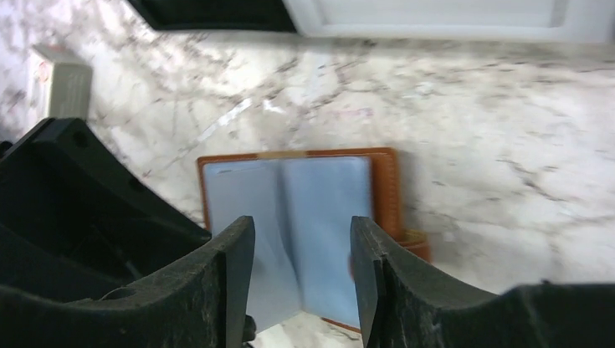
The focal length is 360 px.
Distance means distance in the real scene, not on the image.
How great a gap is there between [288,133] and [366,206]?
0.246 feet

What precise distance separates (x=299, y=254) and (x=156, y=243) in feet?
0.262

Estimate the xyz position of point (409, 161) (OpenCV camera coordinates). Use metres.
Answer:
(0.052, -0.006, 0.183)

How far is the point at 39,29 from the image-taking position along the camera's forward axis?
16.00 inches

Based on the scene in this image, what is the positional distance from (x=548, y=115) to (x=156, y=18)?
219 mm

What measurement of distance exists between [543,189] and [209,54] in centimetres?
22.0

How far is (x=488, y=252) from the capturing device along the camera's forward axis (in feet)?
0.547

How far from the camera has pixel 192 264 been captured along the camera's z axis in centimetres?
9.4

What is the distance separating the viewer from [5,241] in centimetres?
12.9

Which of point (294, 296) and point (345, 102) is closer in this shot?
point (345, 102)

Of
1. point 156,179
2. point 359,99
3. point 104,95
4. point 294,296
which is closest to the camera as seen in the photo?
point 359,99

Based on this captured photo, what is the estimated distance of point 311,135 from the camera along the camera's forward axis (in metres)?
0.216

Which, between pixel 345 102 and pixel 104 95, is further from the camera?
pixel 104 95

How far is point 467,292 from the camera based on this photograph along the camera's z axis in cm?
7.0

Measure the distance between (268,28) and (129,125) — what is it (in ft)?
0.672

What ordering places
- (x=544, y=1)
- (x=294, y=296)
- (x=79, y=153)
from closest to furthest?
1. (x=544, y=1)
2. (x=79, y=153)
3. (x=294, y=296)

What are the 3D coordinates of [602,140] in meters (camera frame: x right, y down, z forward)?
(0.116, -0.013, 0.137)

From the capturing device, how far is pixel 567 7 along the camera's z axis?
0.347 feet

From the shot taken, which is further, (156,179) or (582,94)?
(156,179)

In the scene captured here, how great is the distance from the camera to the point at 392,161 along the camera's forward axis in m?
0.175

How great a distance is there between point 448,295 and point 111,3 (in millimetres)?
362

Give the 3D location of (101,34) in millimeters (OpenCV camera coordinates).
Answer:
(-187, -126, 335)

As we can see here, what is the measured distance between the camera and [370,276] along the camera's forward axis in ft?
0.338
